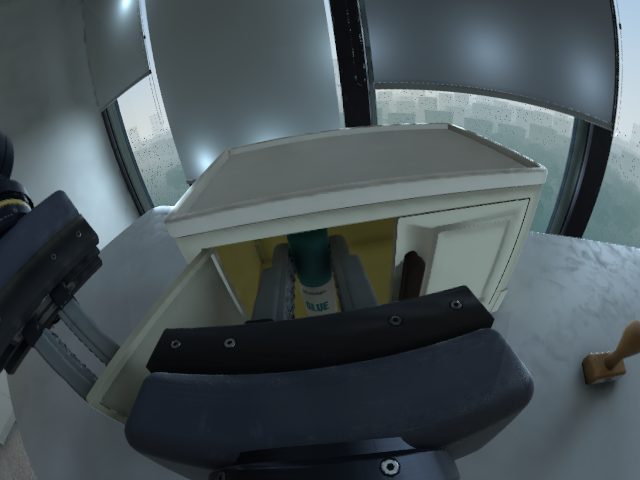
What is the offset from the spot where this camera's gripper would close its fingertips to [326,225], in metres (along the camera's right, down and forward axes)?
(0.009, -0.016, -0.034)

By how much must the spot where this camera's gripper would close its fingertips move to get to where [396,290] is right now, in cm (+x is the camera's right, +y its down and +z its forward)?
(5.9, 2.7, 0.1)

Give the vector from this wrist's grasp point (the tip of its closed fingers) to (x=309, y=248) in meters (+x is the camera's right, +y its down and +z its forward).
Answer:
(0.000, -0.003, -0.022)

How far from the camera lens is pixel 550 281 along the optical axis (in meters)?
0.22

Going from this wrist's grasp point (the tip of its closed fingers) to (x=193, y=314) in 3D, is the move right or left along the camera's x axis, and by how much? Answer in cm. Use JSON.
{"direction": "left", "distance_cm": 6.4}

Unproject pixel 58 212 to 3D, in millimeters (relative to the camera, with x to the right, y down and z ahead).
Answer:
(-150, -16, 85)

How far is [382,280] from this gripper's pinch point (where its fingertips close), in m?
0.14

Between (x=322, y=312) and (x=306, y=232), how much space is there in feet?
0.22

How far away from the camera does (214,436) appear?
40 millimetres

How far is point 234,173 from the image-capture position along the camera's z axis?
180 millimetres

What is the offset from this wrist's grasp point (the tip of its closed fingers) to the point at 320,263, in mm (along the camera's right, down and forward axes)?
(6, 6, -13)

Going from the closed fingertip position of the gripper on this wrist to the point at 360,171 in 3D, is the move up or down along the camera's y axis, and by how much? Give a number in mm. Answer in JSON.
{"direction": "up", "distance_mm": 50}

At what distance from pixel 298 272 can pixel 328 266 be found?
2.0 cm

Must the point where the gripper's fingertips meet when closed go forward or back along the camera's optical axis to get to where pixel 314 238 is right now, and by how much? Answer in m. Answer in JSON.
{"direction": "back", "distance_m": 0.022}

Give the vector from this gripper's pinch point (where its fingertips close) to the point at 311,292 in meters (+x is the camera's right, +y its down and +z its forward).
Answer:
(0.000, 0.027, 0.001)

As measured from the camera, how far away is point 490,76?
581mm

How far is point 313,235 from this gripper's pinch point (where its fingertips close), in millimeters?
24

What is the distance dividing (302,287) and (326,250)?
34 millimetres

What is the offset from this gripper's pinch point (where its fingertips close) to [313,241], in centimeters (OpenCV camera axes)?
(0.2, -0.7, -2.3)

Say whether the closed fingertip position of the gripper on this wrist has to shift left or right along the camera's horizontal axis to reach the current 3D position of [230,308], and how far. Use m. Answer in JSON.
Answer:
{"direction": "left", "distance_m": 0.053}
